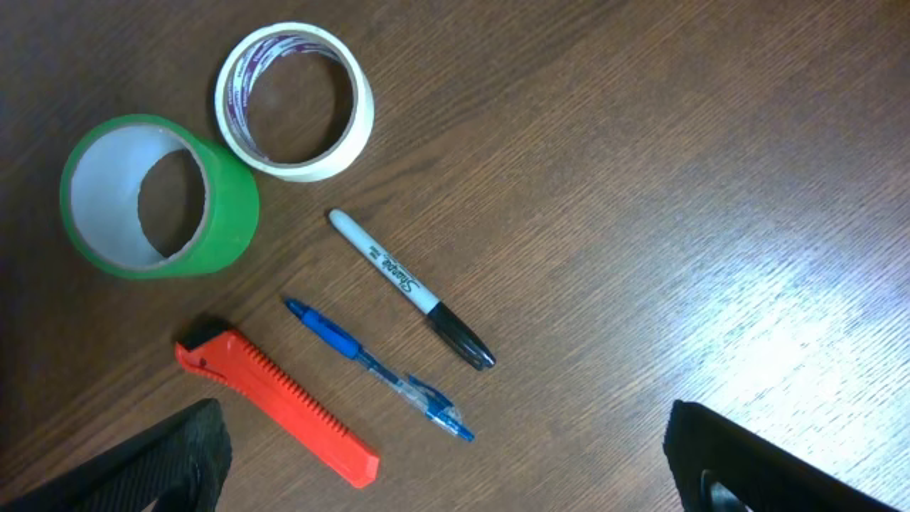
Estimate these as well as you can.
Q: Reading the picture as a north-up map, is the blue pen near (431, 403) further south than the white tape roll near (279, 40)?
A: yes
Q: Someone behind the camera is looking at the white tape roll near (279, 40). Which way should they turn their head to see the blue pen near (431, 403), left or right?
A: right
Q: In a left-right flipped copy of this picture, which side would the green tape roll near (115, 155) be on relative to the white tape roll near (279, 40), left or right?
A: right
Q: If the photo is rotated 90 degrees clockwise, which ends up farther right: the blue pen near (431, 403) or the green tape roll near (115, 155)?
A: the green tape roll
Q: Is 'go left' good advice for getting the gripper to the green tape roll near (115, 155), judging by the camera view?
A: yes
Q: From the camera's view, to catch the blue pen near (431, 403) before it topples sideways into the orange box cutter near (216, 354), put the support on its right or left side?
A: left
